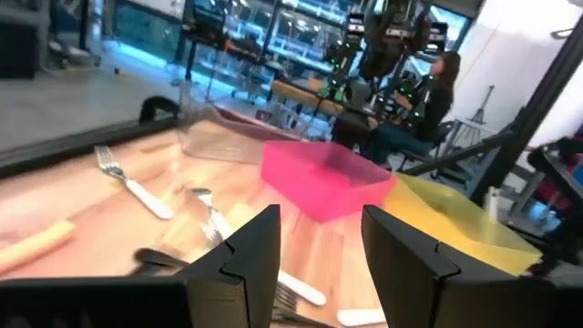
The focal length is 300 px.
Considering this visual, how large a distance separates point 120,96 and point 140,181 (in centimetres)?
316.7

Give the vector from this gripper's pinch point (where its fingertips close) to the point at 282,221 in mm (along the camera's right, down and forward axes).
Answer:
(-28, 64, 336)

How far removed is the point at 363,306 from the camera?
0.338 meters

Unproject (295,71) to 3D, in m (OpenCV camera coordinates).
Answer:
(0.015, -1.383, 4.278)

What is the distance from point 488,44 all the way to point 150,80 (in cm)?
456.1

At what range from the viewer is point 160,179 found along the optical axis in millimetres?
433

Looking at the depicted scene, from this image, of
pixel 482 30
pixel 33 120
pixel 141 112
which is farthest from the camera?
pixel 482 30

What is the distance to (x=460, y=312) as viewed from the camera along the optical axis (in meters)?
0.052

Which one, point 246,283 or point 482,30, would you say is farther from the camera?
point 482,30

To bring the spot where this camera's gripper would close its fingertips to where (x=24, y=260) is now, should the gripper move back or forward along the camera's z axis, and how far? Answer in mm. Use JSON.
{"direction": "forward", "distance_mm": 131}

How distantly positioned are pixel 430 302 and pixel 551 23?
208.80 inches

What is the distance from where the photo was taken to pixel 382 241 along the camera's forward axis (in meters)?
0.086

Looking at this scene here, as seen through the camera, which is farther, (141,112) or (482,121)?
(482,121)

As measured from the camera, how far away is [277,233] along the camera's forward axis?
8.8cm

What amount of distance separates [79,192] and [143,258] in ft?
0.438

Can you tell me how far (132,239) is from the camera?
311mm

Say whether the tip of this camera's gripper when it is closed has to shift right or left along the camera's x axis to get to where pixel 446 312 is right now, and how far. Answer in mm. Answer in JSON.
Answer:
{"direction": "right", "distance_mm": 19}

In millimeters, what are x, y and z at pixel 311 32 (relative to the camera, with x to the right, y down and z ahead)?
(231, -1885, 4121)

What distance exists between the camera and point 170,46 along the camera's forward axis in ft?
14.347

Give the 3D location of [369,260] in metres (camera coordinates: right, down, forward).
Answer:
(0.025, 0.031, 0.097)

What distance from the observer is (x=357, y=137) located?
27.99 inches

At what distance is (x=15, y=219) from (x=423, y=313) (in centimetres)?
36.9

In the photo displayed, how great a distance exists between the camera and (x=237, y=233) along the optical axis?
79 millimetres

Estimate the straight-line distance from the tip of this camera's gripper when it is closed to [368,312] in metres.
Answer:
0.271

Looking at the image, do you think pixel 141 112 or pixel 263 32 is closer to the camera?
pixel 141 112

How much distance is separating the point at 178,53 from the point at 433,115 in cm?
367.5

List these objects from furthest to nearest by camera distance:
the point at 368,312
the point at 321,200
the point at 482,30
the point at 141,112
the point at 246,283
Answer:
the point at 482,30, the point at 141,112, the point at 321,200, the point at 368,312, the point at 246,283
